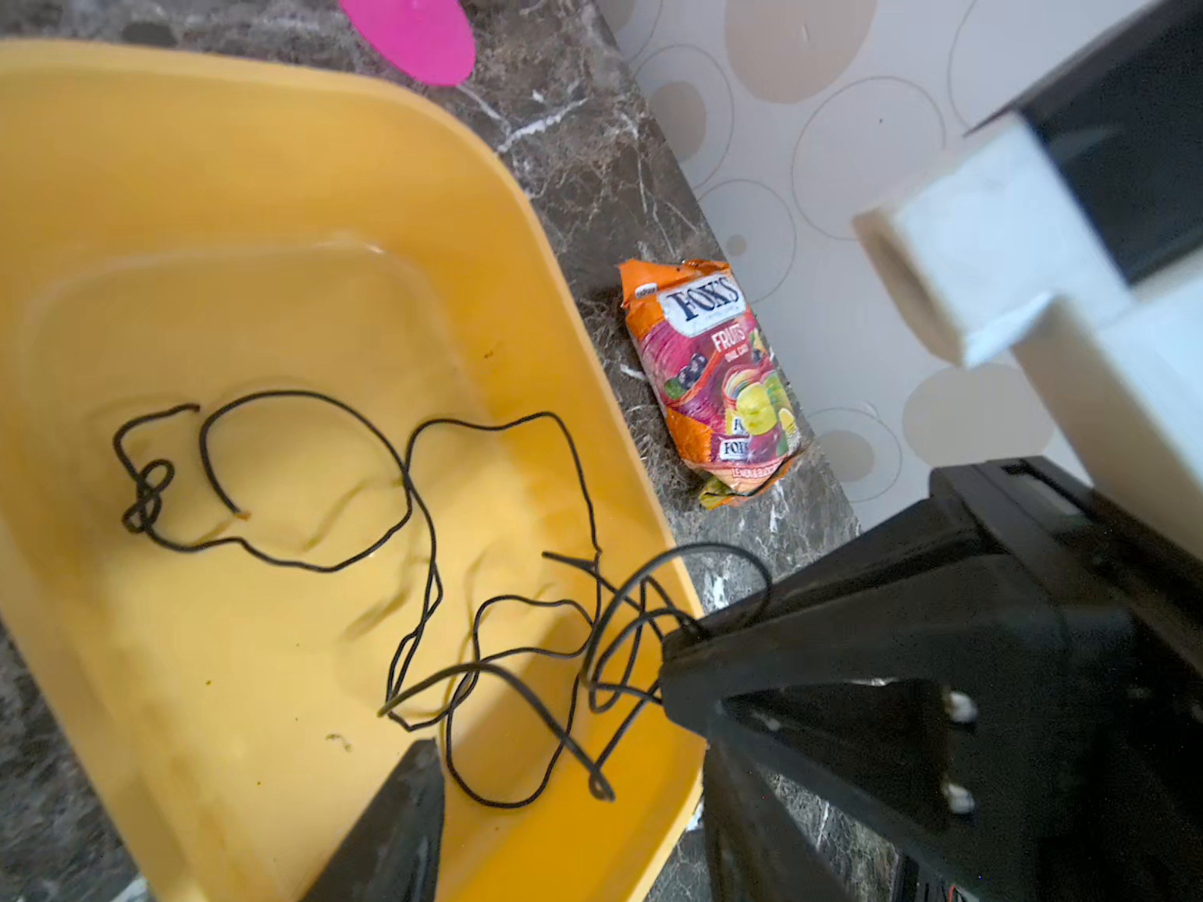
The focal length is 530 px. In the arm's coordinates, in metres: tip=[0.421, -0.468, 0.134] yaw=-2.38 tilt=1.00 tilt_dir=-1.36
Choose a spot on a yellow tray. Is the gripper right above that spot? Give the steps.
Yellow tray: at (124, 232)
Spot straight below the gripper: (357, 725)
Error right in the image ≈ -0.088 m
Error up in the image ≈ 0.129 m
Image right, in the arm's axes = (cos(yaw), sin(yaw)) = (cos(-2.38), sin(-2.38)) = (-0.724, -0.690)
Image up, in the arm's axes = (-sin(yaw), cos(yaw)) = (0.690, -0.724)
Move = error right × image right + error up × image up = -0.088 × (-0.724, -0.690) + 0.129 × (0.690, -0.724) = (0.153, -0.033) m
New position = tip + move = (0.421, -0.468) + (0.153, -0.033) = (0.574, -0.501) m
Distance to move = √(0.153² + (-0.033)²) = 0.157 m
Lined up (within 0.02 m)? 0.157 ≥ 0.02, so no
